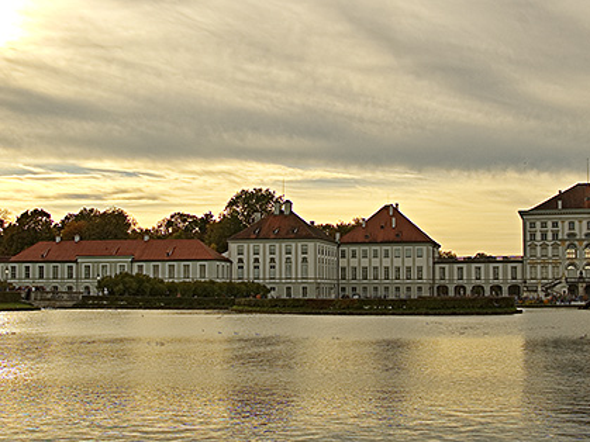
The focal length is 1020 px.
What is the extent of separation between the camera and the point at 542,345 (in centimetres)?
3584

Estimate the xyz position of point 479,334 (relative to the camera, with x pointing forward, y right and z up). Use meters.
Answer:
(43.55, 7.80, -4.80)

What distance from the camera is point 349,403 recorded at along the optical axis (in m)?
19.0

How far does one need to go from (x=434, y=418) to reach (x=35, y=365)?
13547mm

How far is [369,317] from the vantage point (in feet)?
217

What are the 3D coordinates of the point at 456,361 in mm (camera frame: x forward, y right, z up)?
(28463, 4475, -3875)

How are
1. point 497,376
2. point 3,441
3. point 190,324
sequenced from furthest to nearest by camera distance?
point 190,324
point 497,376
point 3,441

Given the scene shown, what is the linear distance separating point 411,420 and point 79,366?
39.6 feet

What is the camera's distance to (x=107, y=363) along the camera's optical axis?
2724 cm

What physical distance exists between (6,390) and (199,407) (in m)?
5.05

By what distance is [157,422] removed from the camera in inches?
656

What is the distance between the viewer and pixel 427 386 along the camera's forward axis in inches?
861

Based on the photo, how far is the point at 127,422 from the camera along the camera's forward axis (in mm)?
16635

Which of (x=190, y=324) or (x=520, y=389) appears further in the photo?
(x=190, y=324)

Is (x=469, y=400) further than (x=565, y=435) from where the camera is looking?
Yes

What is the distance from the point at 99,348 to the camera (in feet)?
110

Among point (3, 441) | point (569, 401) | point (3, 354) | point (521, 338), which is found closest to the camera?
point (3, 441)

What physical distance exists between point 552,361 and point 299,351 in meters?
7.81

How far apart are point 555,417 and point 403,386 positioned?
4923mm

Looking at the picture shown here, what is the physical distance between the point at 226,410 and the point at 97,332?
27427 mm

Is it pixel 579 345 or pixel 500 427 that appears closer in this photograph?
pixel 500 427

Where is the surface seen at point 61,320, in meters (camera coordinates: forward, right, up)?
(61.87, -14.31, -6.08)

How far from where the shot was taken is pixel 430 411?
59.0 feet
